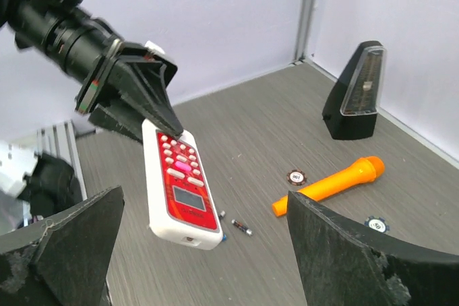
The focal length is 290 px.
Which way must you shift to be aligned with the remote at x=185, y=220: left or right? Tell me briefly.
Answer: The remote? left.
